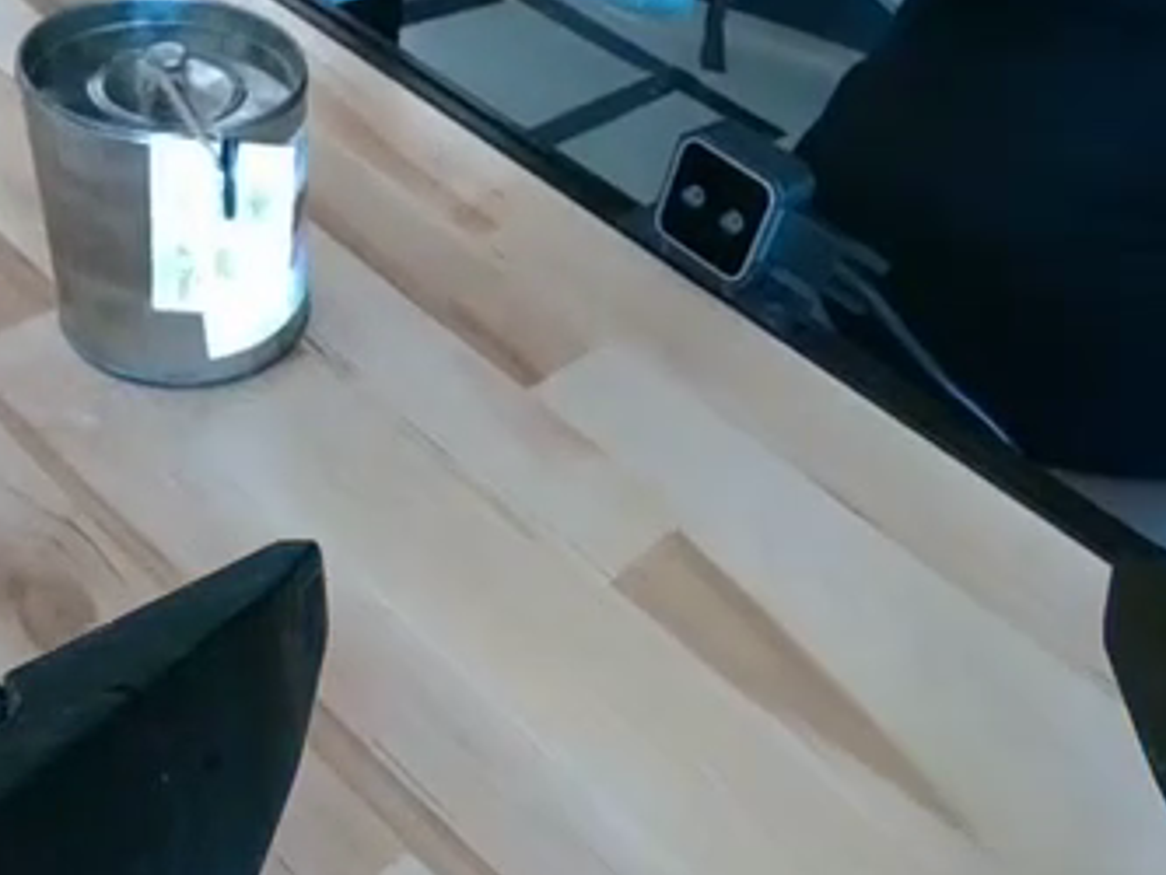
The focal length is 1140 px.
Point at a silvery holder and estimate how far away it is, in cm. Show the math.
Location: (169, 194)
Edges: (40, 190), (306, 190)
Span in pixels = 306 - 40 = 266 px
Real span: about 7.4 cm
Distance from the camera = focal length * real span / span in pixels = 1140 * 7.4 / 266 = 31.7 cm
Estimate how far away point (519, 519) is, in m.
0.34
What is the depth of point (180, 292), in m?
0.32
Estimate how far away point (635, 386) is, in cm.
39.5
